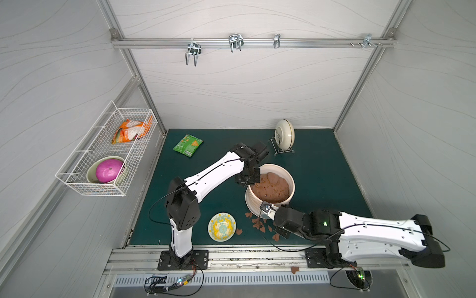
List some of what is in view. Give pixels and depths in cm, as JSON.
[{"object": "white ceramic pot with mud", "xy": [276, 186], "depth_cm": 84.6}, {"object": "magenta bowl", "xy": [107, 171], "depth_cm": 57.9}, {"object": "yellow patterned small plate", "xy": [222, 226], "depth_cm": 82.7}, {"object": "cable bundle with board", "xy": [195, 279], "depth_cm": 71.2}, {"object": "pale green bowl", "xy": [91, 176], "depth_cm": 58.4}, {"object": "aluminium base rail", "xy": [372, 259], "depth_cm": 57.5}]
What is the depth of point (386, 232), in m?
0.452
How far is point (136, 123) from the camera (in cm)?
78.7
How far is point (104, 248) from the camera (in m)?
0.728
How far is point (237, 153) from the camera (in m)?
0.580
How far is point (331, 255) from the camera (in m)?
0.651
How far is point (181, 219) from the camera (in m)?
0.477
